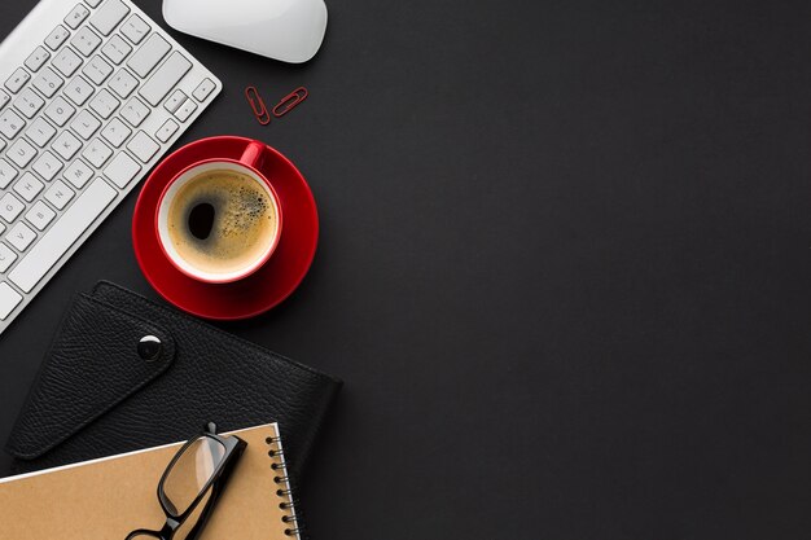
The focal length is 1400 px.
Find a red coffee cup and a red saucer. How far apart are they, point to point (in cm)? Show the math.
Red coffee cup: at (194, 175), depth ≈ 88.9 cm
Red saucer: at (264, 276), depth ≈ 90.5 cm
Gap across the image ≈ 7.7 cm
Depth gap = 90.5 − 88.9 = 1.6 cm
Total distance = √(gap across the image² + depth gap²) = √(7.7² + 1.6²) = 7.9 cm
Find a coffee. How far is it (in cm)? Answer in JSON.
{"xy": [222, 222], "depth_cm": 90.2}
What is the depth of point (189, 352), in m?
0.894
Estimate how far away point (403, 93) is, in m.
0.934
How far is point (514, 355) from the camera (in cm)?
93.4
